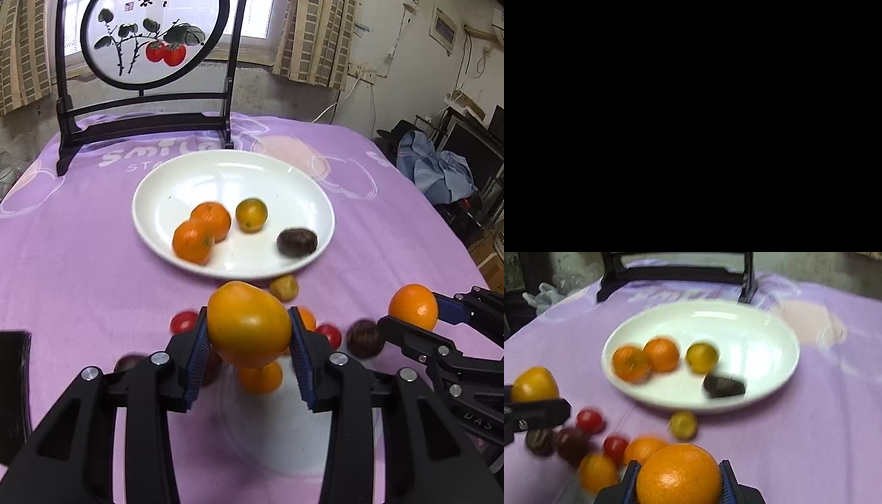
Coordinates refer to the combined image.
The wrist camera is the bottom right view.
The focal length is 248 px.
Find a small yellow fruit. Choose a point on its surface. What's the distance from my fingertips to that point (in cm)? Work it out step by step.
Where the fingertips would meet: at (682, 473), depth: about 12.9 cm
Small yellow fruit: at (683, 425), depth: about 23.0 cm
Forward = object depth - fingertip depth = 23.0 - 12.9 = 10.1 cm
Right of the fingertips: about 0.2 cm
Down from the fingertips: about -1.7 cm
Distance = sqrt(forward^2 + right^2 + down^2) = sqrt(10.1^2 + 0.2^2 + (-1.7)^2) = 10.2 cm
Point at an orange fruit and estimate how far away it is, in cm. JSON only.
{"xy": [597, 472], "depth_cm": 19.0}
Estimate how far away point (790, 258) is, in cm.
86.4
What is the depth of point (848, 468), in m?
0.20
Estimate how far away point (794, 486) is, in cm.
19.5
